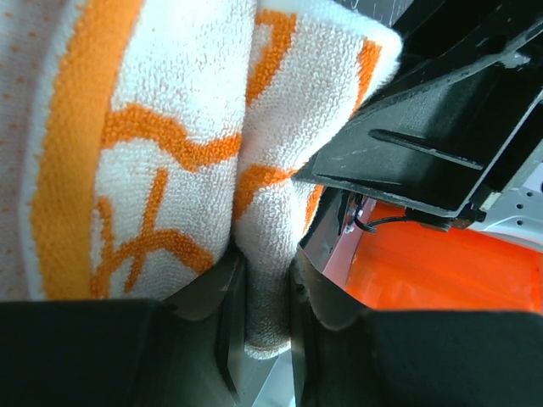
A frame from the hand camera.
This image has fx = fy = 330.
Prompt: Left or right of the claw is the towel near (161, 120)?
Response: Left.

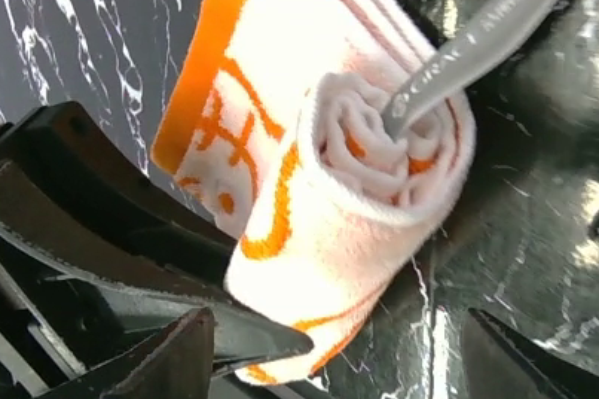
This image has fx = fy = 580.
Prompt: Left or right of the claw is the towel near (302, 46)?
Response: Left.

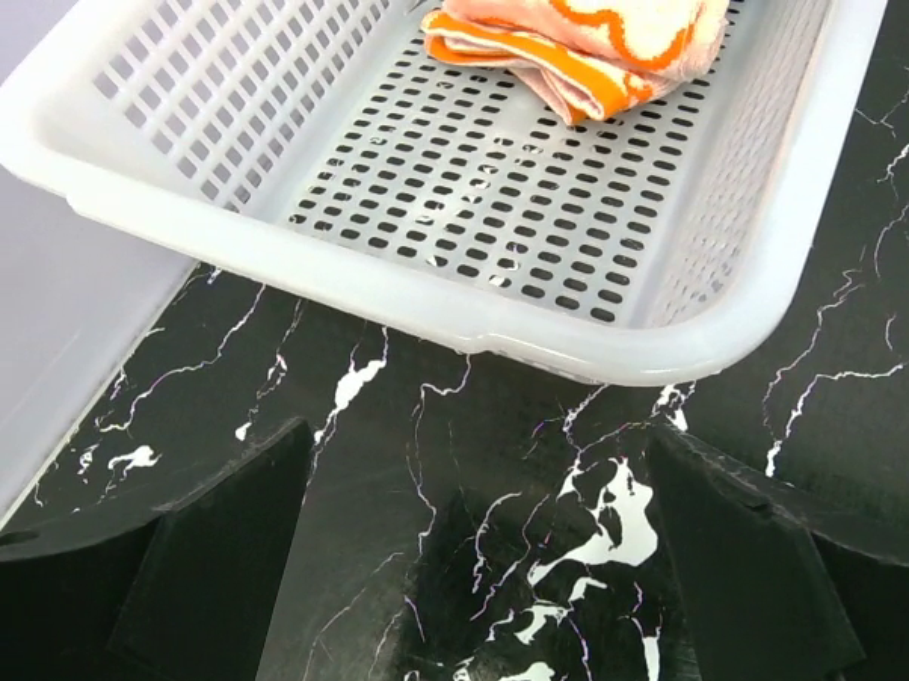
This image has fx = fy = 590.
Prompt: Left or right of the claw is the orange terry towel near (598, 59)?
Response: Right.

